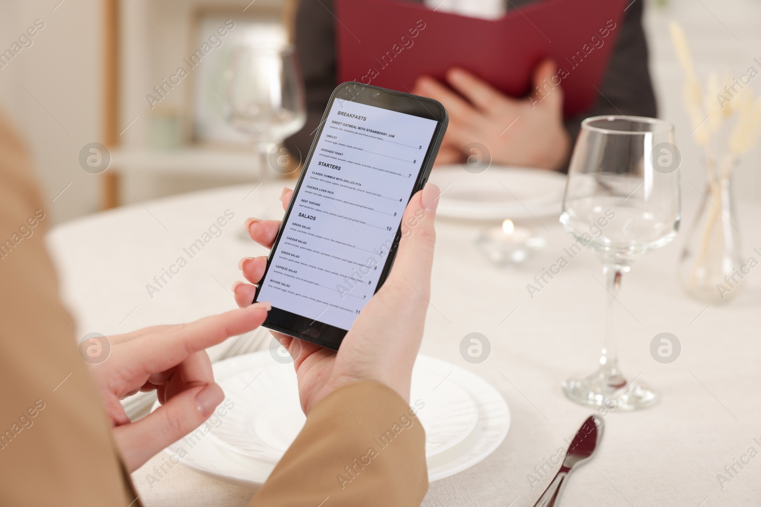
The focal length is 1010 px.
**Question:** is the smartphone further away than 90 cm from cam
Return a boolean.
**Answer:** false

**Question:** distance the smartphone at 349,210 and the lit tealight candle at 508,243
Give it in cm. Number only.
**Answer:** 29.6

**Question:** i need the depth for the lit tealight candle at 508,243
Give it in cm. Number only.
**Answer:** 87.8

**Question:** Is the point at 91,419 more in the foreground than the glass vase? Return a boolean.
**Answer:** true

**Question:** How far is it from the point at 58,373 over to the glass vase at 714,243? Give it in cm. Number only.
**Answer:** 56.5

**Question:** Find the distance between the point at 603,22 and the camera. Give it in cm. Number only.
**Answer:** 106.0

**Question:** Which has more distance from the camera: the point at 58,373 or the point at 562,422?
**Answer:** point at 562,422

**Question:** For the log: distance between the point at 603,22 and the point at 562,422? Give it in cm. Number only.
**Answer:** 57.6

